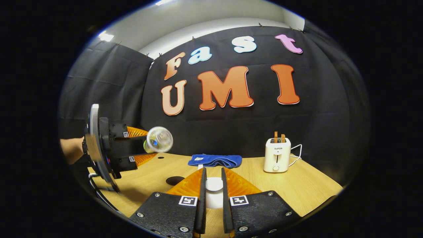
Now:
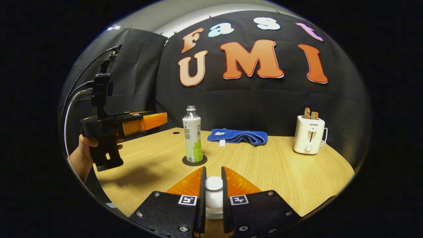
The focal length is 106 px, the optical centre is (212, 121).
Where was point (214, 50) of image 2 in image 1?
[192, 79]
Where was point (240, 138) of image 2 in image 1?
[215, 163]
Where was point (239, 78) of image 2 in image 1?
[213, 109]
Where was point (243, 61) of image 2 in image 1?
[217, 92]
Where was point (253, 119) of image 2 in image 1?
[228, 145]
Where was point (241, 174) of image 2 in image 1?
hidden
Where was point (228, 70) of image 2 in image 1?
[203, 101]
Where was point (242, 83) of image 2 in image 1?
[216, 114]
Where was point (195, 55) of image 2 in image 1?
[176, 84]
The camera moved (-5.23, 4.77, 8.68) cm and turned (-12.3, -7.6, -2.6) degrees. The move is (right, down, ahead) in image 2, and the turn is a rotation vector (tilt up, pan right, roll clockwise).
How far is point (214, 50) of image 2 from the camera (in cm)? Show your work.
Same point in image 1: (192, 79)
Lens distortion: too large to triangulate
Estimated depth ≈ 56.8 cm
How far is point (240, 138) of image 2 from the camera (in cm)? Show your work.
Same point in image 1: (215, 163)
Lens distortion: too large to triangulate
Estimated depth ≈ 52.4 cm
